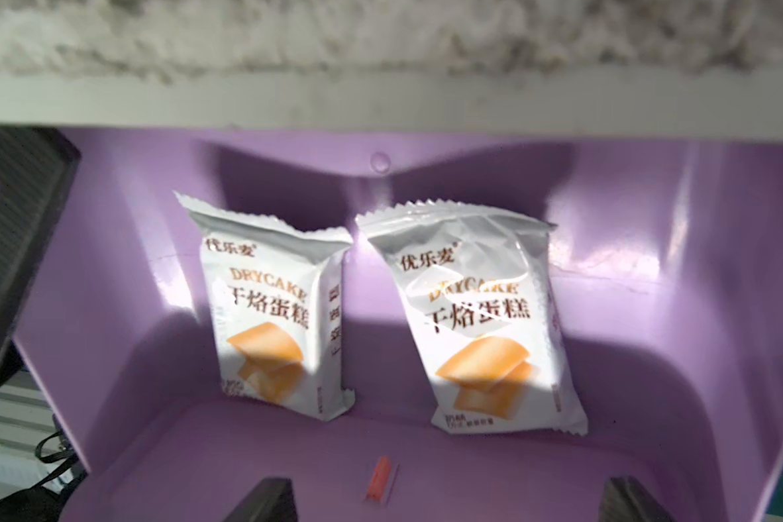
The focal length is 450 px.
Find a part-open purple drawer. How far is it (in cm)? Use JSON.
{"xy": [703, 271], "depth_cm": 13.8}
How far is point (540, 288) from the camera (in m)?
0.14
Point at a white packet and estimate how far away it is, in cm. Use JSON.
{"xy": [465, 254], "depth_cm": 14.1}
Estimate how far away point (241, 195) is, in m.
0.17
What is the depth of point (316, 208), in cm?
16.2
